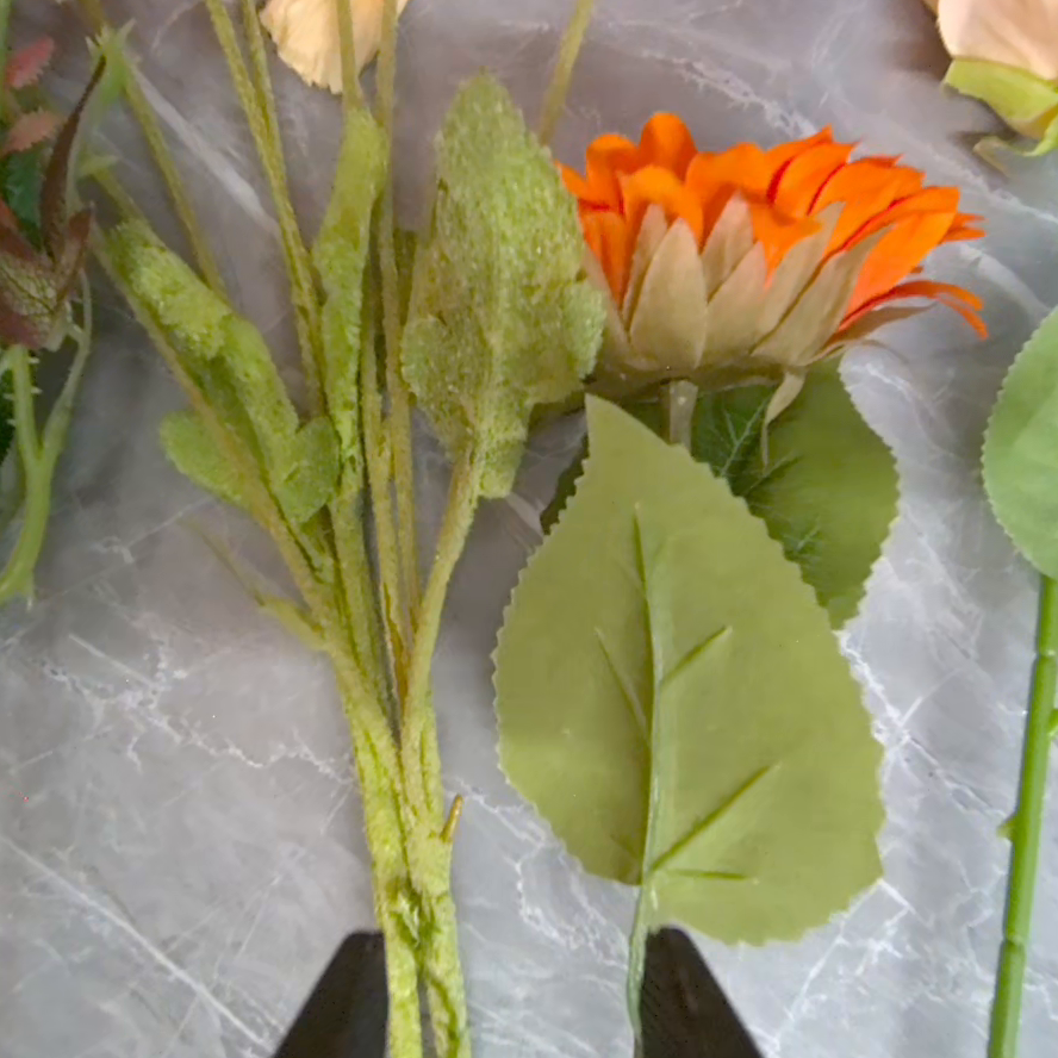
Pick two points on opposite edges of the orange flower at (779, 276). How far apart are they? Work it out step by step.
True span ≈ 3.9 cm
Edge pixels: (766, 150), (790, 377)
Span in the image = √((790 − 766)² + (377 − 150)²) = 228 px
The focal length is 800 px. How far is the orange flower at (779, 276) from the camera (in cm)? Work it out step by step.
Depth = focal length × true span / span in the image = 800 × 3.9 / 228 = 13.7 cm
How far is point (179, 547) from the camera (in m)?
0.183
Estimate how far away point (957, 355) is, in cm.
20.2
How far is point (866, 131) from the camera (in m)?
0.209
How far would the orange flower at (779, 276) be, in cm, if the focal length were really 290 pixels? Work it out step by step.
Depth = focal length × true span / span in the image = 290 × 3.9 / 228 = 5.0 cm
